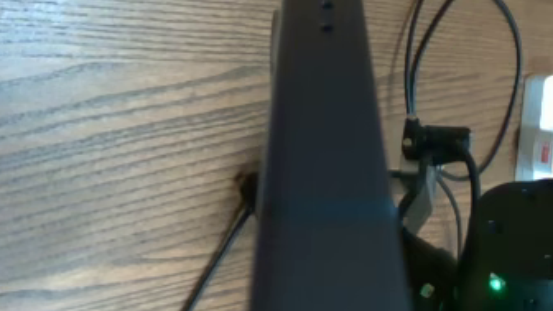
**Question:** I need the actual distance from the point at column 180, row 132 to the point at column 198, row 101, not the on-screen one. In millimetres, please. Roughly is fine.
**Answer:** 23mm.

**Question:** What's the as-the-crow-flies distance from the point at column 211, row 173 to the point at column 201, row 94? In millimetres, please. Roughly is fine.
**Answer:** 53mm.

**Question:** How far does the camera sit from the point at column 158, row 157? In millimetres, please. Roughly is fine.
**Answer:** 340mm.

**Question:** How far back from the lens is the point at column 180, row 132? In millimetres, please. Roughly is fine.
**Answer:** 345mm.

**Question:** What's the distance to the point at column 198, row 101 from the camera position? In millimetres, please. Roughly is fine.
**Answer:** 349mm.

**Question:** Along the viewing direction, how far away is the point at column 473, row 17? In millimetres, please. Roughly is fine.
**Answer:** 498mm.

